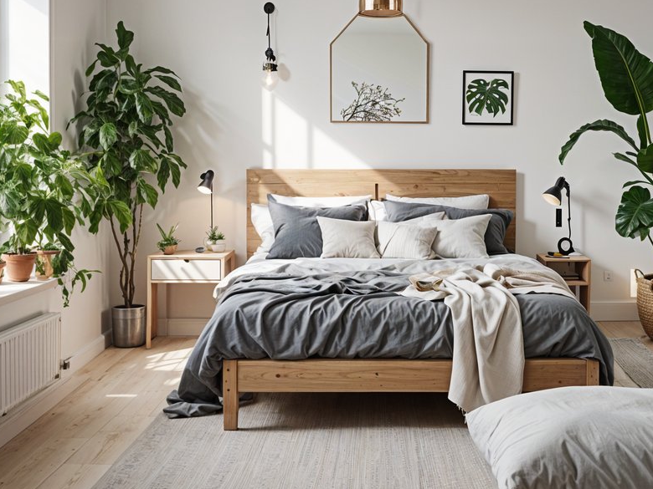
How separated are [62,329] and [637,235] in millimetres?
3683

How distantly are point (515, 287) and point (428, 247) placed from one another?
107 centimetres

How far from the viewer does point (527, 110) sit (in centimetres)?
559

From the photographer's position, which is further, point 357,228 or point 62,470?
point 357,228

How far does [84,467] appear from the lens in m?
3.20

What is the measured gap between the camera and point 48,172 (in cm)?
383

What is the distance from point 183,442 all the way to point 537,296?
1695 mm

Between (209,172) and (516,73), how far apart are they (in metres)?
2.24

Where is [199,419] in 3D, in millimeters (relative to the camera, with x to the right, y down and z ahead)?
(-587, 811, 3789)

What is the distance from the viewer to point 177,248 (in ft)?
18.8

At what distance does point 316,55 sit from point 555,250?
2176 millimetres

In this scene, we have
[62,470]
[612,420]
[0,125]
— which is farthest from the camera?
[0,125]

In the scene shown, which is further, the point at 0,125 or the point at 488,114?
the point at 488,114

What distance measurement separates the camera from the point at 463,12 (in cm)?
555

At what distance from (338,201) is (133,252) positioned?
1.43 meters

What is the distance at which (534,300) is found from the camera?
11.8ft

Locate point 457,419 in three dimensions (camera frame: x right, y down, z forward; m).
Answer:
(0.61, 0.81, 3.74)

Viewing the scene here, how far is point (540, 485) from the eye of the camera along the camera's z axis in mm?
2515

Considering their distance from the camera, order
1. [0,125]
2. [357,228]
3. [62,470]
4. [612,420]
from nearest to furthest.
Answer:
[612,420], [62,470], [0,125], [357,228]

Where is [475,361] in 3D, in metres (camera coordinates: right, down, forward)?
(0.65, 0.51, 3.49)

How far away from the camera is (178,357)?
16.6 ft

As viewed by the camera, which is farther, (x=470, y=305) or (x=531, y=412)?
(x=470, y=305)

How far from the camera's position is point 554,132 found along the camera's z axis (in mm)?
5598
